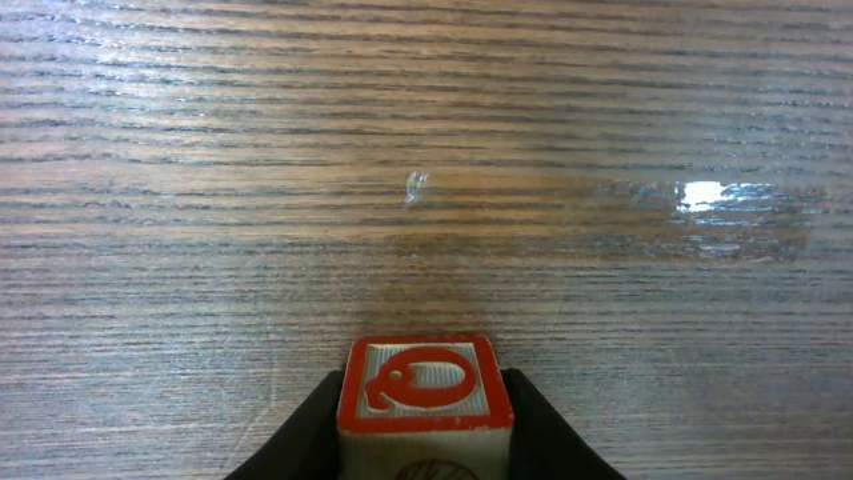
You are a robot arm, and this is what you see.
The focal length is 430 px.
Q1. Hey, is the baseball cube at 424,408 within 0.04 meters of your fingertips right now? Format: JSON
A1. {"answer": true}

